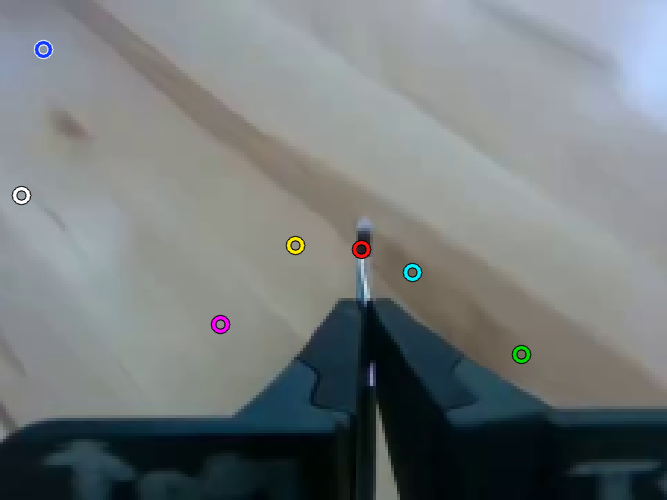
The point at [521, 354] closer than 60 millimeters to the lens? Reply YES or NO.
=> NO
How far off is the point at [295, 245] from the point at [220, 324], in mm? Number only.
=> 36
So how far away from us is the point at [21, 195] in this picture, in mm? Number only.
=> 173
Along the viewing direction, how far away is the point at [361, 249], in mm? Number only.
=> 148
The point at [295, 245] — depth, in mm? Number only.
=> 153
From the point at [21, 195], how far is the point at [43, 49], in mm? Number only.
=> 71
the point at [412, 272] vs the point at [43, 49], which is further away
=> point at [43, 49]
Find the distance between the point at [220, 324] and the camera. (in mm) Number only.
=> 148
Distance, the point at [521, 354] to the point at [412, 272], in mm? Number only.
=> 40
